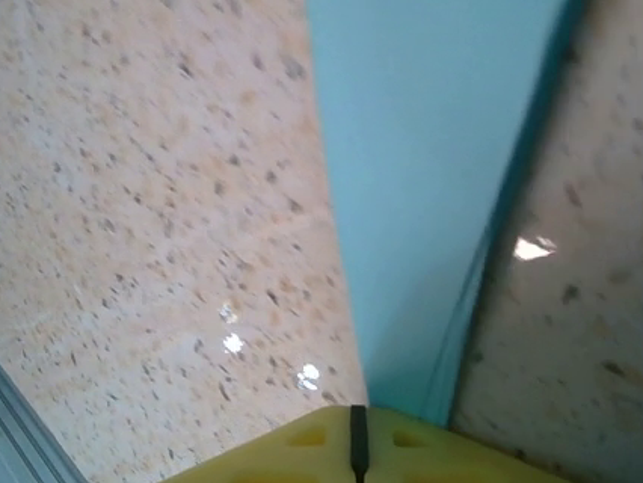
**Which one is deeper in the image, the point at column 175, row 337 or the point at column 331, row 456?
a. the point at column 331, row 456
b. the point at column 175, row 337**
b

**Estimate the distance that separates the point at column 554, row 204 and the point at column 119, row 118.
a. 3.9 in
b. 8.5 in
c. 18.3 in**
a

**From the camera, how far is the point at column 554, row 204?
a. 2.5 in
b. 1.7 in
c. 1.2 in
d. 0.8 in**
a

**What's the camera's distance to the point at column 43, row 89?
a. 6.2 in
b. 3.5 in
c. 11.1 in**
a

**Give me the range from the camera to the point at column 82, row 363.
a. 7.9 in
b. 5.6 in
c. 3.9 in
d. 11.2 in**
a

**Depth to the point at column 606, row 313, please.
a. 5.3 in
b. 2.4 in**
b

